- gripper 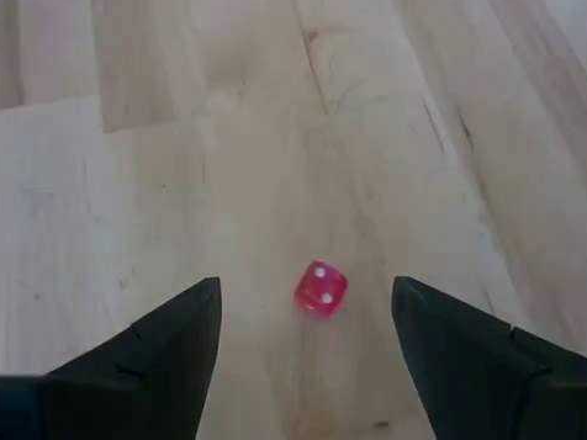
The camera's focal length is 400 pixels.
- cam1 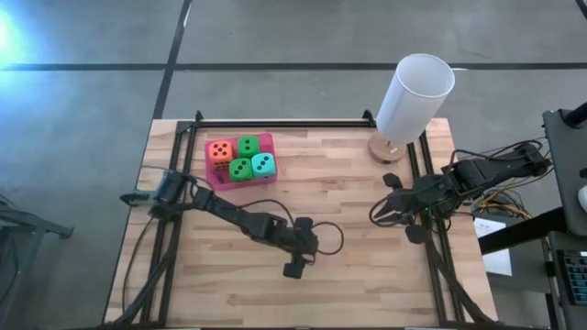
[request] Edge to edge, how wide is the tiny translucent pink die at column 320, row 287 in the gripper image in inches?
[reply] Approx. 0.6 inches
